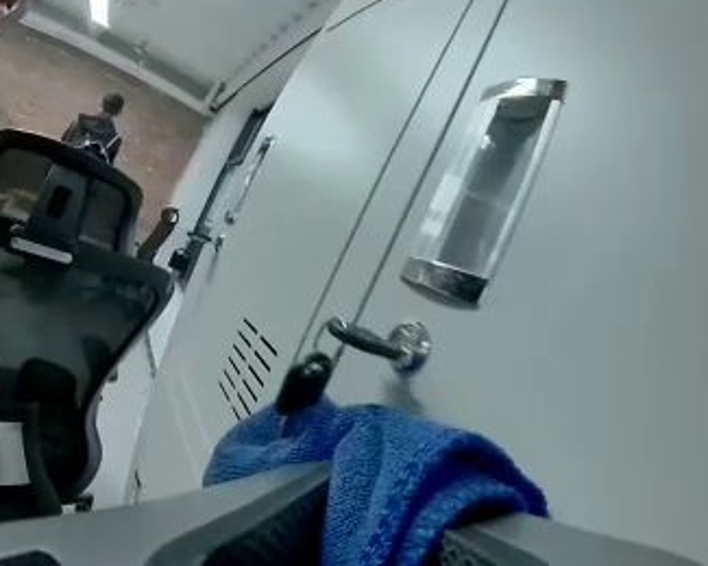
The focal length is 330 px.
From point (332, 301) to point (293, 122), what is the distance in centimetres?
23.6

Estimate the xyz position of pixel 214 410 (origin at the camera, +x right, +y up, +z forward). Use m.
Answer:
(-0.109, -0.097, 0.235)

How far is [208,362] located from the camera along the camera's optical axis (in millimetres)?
272

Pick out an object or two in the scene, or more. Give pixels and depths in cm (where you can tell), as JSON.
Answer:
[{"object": "blue cloth", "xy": [382, 490], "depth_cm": 7.8}, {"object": "key", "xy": [303, 384]}]

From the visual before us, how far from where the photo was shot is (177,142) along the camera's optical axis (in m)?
3.864

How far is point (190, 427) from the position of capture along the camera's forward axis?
261 millimetres

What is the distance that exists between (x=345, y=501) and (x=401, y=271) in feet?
0.315

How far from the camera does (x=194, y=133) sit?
3955 millimetres

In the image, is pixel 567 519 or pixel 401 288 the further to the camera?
pixel 401 288

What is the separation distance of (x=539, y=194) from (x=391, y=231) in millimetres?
71

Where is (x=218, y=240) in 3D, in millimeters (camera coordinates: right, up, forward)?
(-147, 47, 348)

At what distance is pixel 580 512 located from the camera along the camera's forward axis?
66mm

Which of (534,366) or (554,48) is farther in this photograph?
(554,48)

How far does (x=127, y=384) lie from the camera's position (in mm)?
1865

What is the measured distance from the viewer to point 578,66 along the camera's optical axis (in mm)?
112

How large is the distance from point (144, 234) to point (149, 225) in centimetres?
12.6

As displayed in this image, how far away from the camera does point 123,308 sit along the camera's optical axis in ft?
1.803
